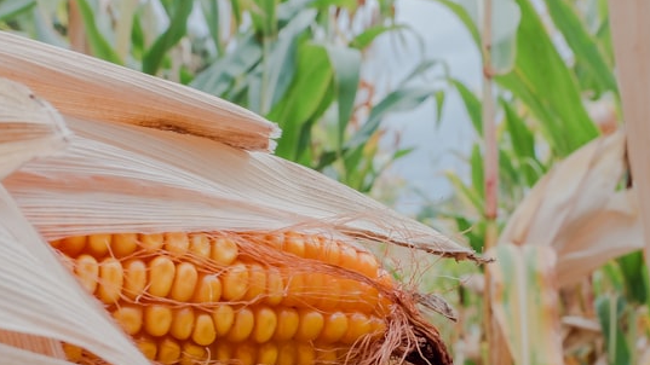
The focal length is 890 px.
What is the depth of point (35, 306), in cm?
21.5
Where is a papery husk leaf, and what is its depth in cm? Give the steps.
Location: (199, 190)
Edge pixels: (13, 175), (471, 255)
Apparent span = √((471 - 13)² + (255 - 175)²) = 465 px
True span ≈ 14.0 cm
Distance from the camera = focal length × true span / apparent span = 890 × 14.0 / 465 = 26.8 cm
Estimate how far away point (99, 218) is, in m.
0.257
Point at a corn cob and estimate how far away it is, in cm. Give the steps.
Location: (256, 312)
Edge pixels: (52, 243), (444, 352)
Apparent span = √((444 - 52)² + (352 - 243)²) = 407 px
True span ≈ 13.1 cm
Distance from the camera = focal length × true span / apparent span = 890 × 13.1 / 407 = 28.6 cm
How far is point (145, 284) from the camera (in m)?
0.265
